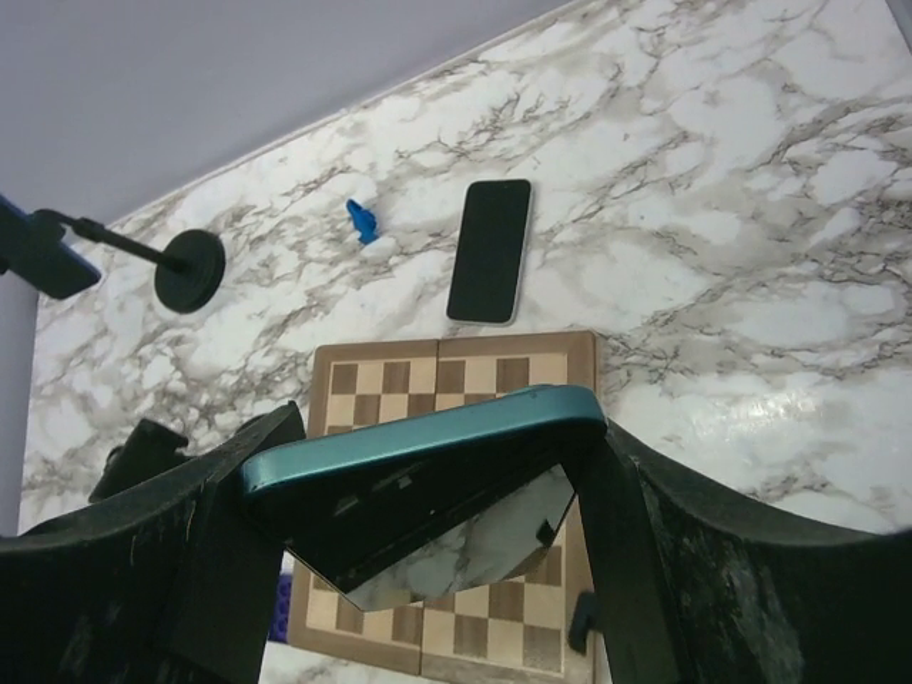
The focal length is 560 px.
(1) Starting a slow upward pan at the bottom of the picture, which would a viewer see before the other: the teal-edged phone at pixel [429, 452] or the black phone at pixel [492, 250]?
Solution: the teal-edged phone
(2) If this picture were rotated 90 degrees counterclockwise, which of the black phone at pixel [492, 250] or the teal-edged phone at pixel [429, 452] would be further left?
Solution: the black phone
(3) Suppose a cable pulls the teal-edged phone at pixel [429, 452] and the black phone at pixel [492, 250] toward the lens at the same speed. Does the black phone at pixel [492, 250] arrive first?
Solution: no
